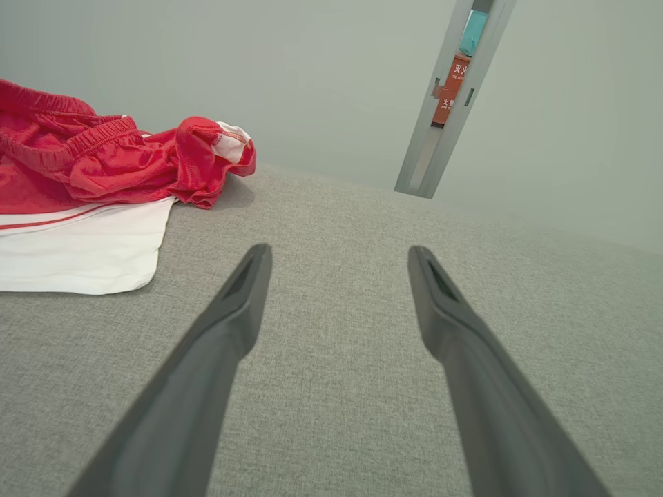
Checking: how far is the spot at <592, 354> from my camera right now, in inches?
11.0 inches
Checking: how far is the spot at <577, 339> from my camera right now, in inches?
11.4 inches
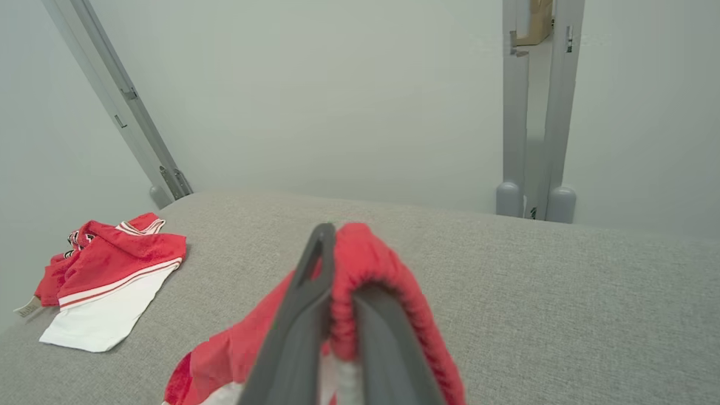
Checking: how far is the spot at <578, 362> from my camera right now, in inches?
10.6 inches
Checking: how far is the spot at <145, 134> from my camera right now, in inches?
40.0 inches
